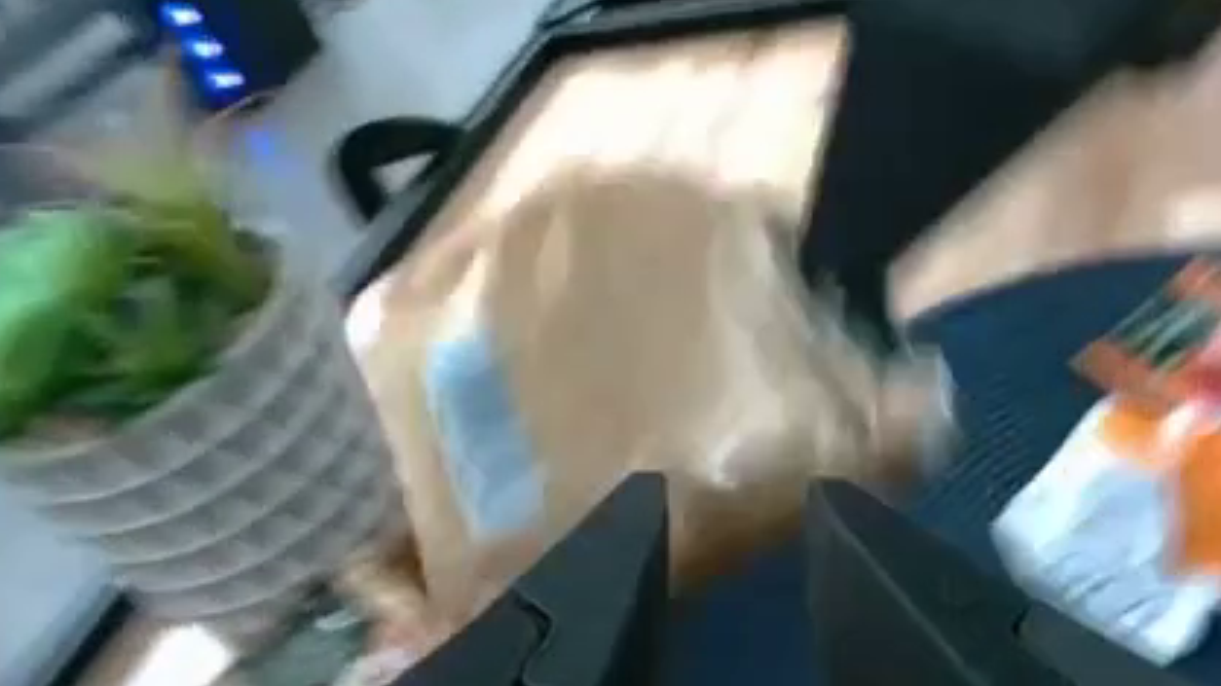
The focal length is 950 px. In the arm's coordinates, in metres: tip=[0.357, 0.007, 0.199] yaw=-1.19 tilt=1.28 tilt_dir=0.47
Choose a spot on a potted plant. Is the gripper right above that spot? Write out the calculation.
Potted plant: pixel (129, 363)
Where the gripper would land: below the image
Gap right in the image ≈ -0.210 m
Gap up in the image ≈ 0.169 m
Image right, in the arm's axes = (cos(yaw), sin(yaw)) = (cos(-1.19), sin(-1.19)) = (0.372, -0.928)
Image up, in the arm's axes = (-sin(yaw), cos(yaw)) = (0.928, 0.372)
Move = gap right × image right + gap up × image up = -0.210 × (0.372, -0.928) + 0.169 × (0.928, 0.372) = (0.079, 0.258) m
New position = tip + move = (0.357, 0.007) + (0.079, 0.258) = (0.436, 0.265) m
Distance to move = √(0.079² + 0.258²) = 0.270 m
Lined up (within 0.02 m)? 0.270 ≥ 0.02, so no
